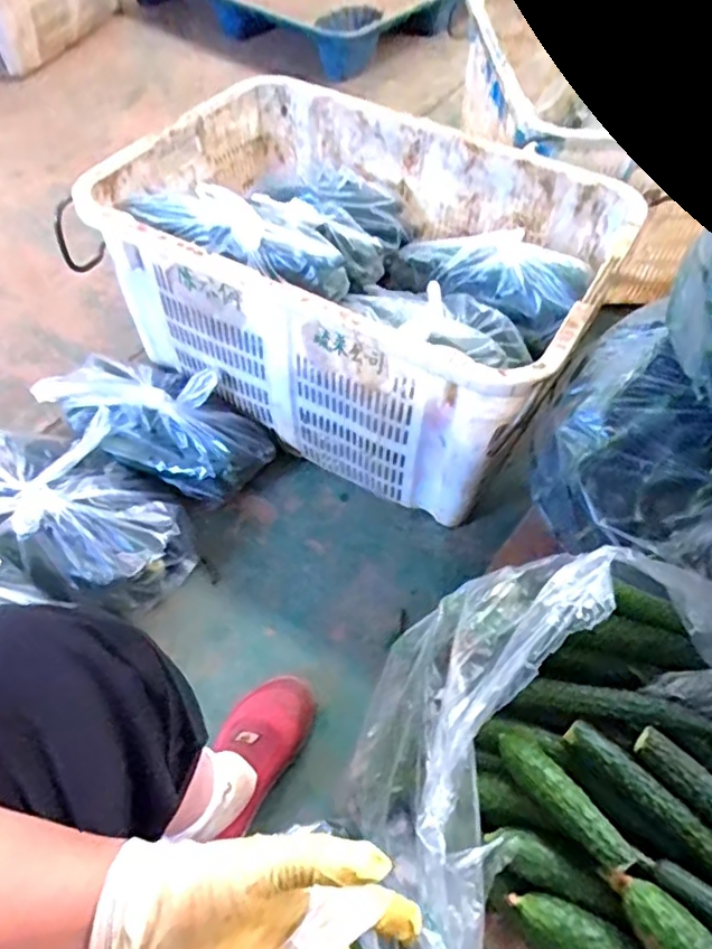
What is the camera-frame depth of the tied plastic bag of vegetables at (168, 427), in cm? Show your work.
Edges: (40, 380), (245, 485)
Actual size across the line of sight: about 34.9 cm
Size in the image = sqrt((245 - 40)^2 + (485 - 380)^2) = 230 px
Focal length: about 650 px
Depth = focal length * actual size / size in the image = 650 * 34.9 / 230 = 98.6 cm
